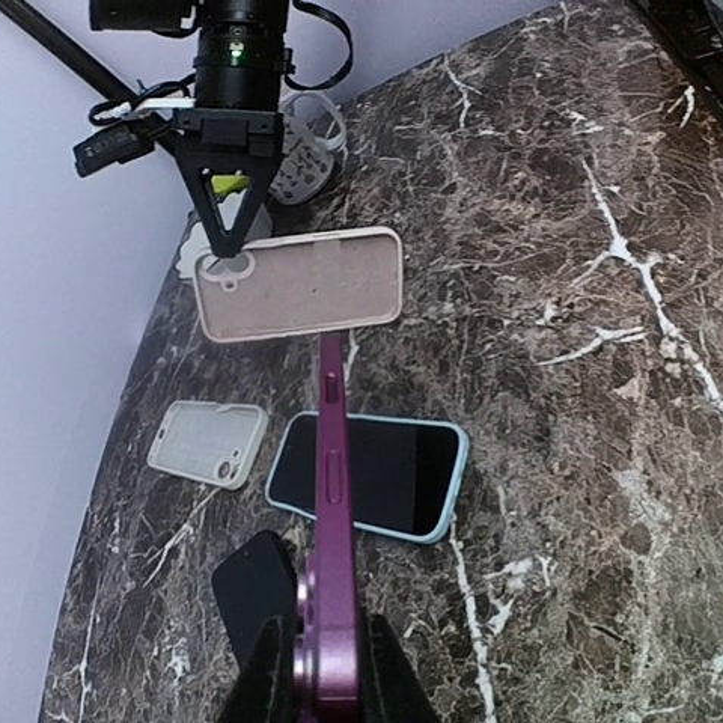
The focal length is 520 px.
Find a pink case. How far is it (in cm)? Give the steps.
Position in the image: (321, 282)
Edge pixels: (196, 296), (401, 273)
Size in pixels = sqrt((401 - 196)^2 + (296 - 273)^2) = 206 px
Physical size ≈ 14.8 cm
Distance from the camera = focal length * physical size / size in pixels = 520 * 14.8 / 206 = 37.4 cm
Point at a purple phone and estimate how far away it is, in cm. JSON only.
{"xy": [324, 655], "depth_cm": 7.3}
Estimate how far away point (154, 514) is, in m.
0.476
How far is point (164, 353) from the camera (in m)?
0.621
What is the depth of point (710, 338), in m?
0.231
